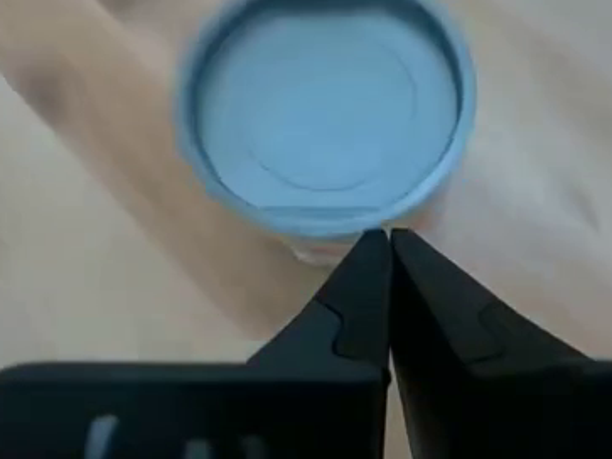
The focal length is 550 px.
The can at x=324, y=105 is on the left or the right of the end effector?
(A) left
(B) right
A

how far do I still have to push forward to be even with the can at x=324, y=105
2.5 cm

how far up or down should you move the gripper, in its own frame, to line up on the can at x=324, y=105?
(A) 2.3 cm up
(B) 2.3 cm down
A

